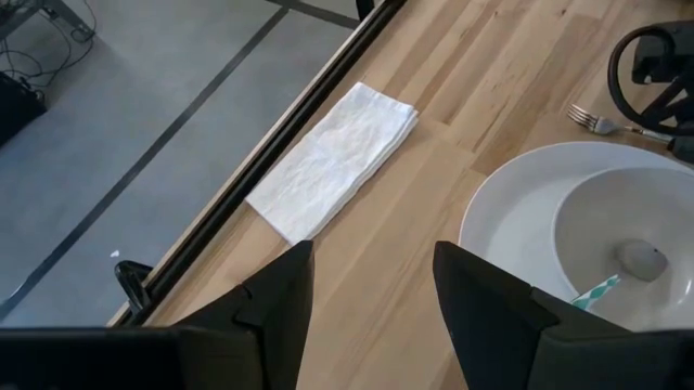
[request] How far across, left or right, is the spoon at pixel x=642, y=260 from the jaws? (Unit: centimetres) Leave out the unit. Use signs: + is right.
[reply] 25.7
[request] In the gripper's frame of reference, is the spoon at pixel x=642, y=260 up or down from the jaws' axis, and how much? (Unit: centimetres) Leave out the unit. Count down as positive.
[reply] 10.7
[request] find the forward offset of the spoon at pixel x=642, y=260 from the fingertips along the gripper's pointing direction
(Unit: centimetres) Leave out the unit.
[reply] 18.4
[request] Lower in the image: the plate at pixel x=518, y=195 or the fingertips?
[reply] the fingertips
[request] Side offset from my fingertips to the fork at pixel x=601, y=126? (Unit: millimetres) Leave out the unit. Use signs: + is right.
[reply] 288
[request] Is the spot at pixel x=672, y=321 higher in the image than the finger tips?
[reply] no
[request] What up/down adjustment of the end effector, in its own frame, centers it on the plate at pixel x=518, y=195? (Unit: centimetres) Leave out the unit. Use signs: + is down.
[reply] 7.7
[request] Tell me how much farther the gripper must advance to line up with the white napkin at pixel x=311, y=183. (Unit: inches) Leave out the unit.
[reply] 13.6
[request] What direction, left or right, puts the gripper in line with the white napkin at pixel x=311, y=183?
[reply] left
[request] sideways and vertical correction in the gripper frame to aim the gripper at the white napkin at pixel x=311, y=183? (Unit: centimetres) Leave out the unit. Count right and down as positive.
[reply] -6.1, 8.4
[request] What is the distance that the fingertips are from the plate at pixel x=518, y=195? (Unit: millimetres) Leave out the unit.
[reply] 342
